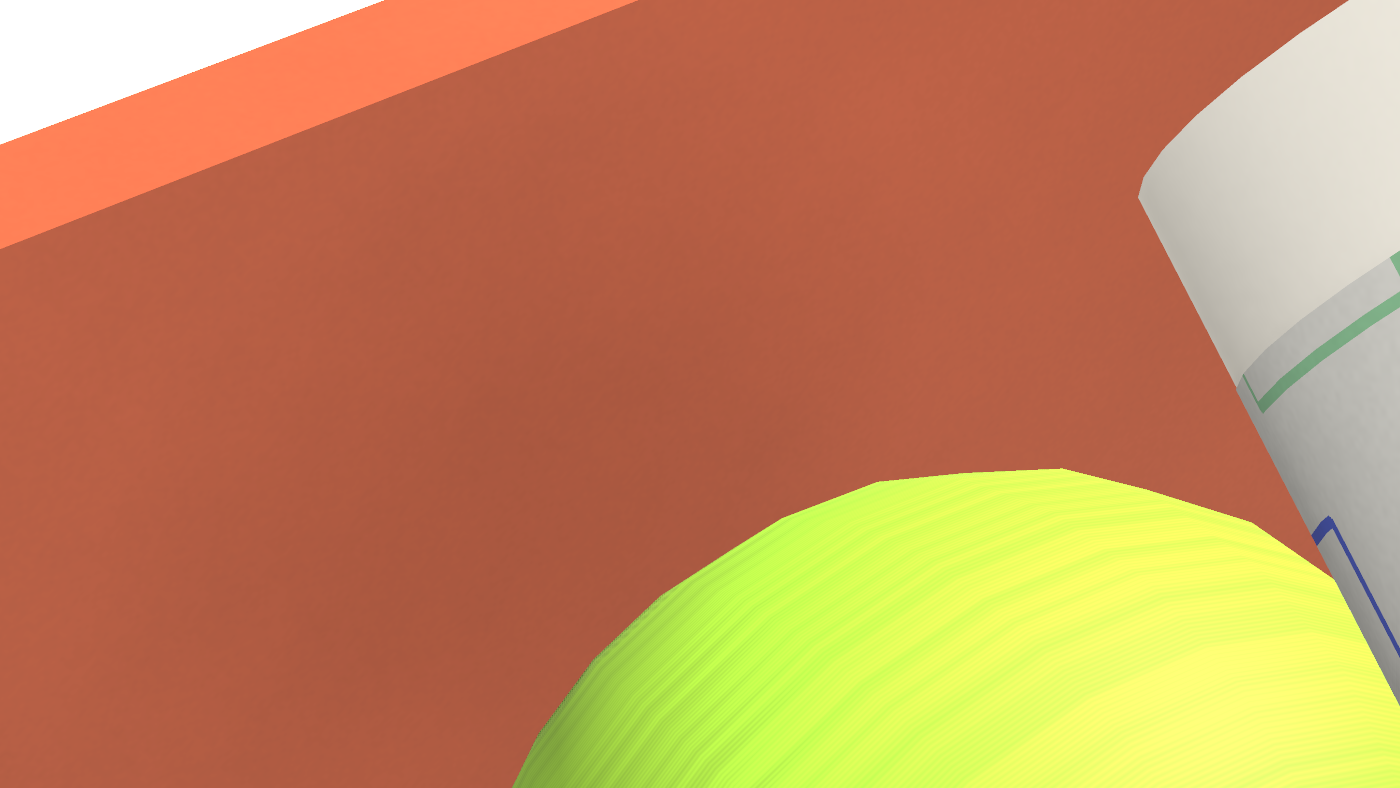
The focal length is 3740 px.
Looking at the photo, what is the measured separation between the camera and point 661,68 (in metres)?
0.300

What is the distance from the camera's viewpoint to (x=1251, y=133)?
0.238 metres

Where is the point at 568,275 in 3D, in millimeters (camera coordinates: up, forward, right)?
(10, 308, -11)

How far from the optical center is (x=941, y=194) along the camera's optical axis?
0.332 meters

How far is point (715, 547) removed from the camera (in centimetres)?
34.1

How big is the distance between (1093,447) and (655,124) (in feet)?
0.273

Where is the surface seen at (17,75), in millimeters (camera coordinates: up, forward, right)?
(56, 656, -120)

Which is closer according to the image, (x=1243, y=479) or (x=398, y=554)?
(x=398, y=554)

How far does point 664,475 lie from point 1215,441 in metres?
0.077

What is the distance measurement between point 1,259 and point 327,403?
0.037 meters

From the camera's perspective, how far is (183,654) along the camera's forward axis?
30.5 centimetres

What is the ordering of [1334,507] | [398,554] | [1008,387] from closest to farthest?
[1334,507] → [398,554] → [1008,387]

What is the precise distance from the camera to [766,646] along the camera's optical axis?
0.849 feet

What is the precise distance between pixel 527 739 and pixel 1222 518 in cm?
8.6

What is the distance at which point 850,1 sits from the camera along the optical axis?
310 mm

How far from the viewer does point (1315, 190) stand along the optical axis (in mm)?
235

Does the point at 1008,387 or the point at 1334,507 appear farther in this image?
the point at 1008,387

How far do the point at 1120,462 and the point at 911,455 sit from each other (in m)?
0.032

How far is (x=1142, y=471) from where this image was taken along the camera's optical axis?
14.87 inches

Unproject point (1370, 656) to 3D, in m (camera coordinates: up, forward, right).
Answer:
(-0.019, 0.264, 0.047)

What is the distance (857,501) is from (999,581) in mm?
21

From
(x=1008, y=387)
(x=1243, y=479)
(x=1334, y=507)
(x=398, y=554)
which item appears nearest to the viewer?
(x=1334, y=507)
